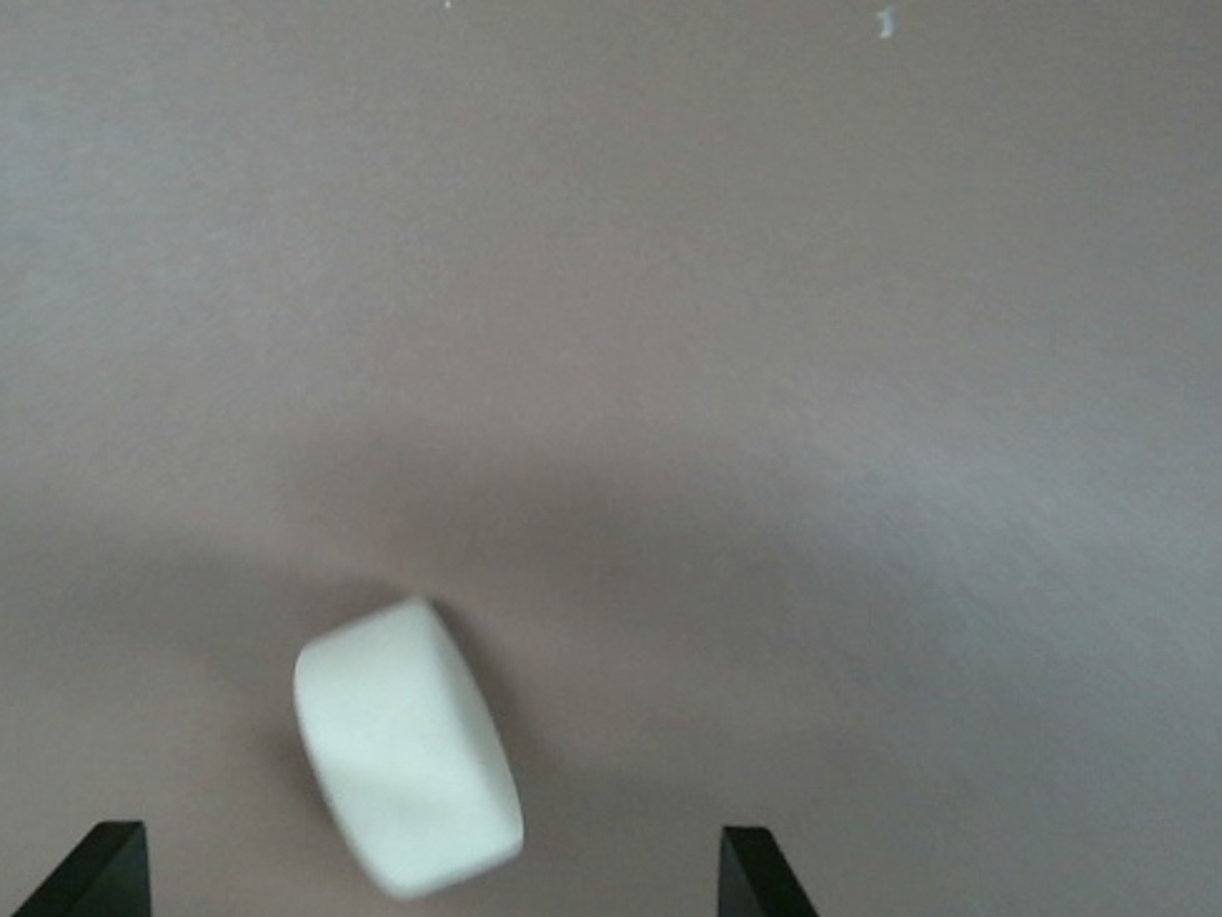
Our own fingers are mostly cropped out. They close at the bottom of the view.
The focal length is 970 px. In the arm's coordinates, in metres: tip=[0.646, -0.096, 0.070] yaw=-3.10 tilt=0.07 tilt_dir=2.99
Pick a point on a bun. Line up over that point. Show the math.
Bun: at (409, 745)
Where the gripper would land: (432, 786)
Offset right in the picture ≈ -0.005 m
Offset up in the picture ≈ 0.009 m
Picture right, in the arm's axes = (cos(yaw), sin(yaw)) = (cos(-3.10), sin(-3.10)) = (-0.999, -0.042)
Picture up, in the arm's axes = (-sin(yaw), cos(yaw)) = (0.042, -0.999)
Move = offset right × picture right + offset up × picture up = -0.005 × (-0.999, -0.042) + 0.009 × (0.042, -0.999) = (0.005, -0.009) m
Goal = tip + move = (0.646, -0.096) + (0.005, -0.009) = (0.651, -0.105) m
Distance to move = √(0.005² + (-0.009)²) = 0.010 m
Already lined up (within 0.02 m)? 0.010 < 0.02, so yes
